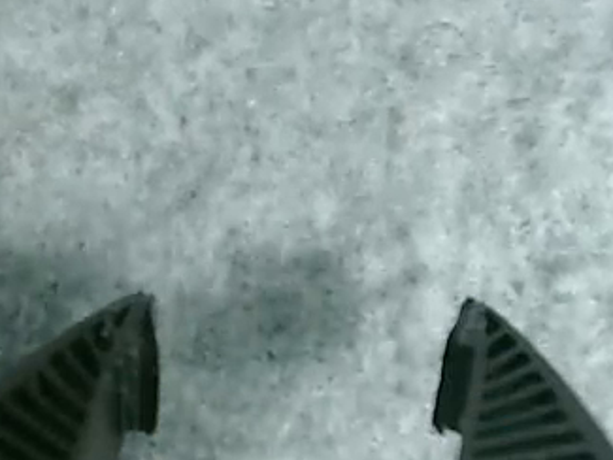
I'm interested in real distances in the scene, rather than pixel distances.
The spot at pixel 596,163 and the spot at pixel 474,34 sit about 3.2 centimetres from each other.
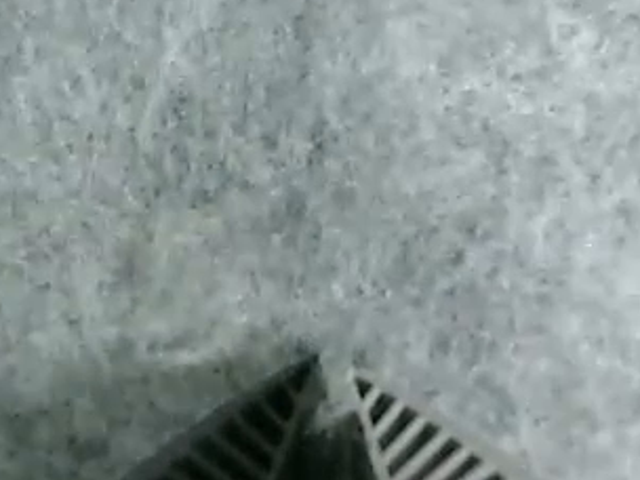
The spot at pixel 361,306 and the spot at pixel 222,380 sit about 2.3 centimetres from each other.
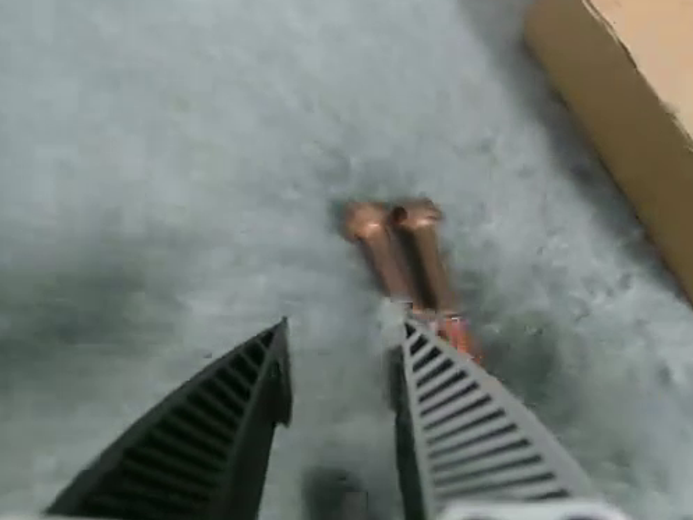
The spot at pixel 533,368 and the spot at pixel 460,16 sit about 16.6 centimetres from each other.
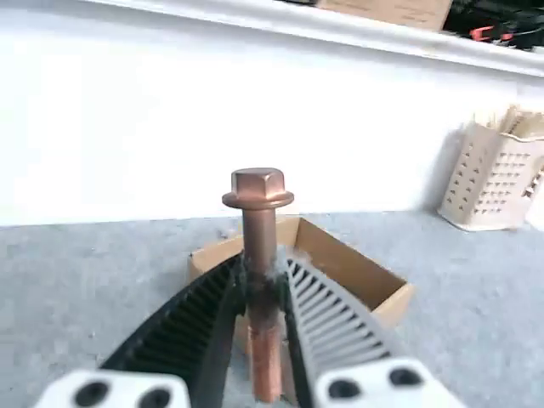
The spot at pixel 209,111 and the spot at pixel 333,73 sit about 16.1 centimetres from each other.
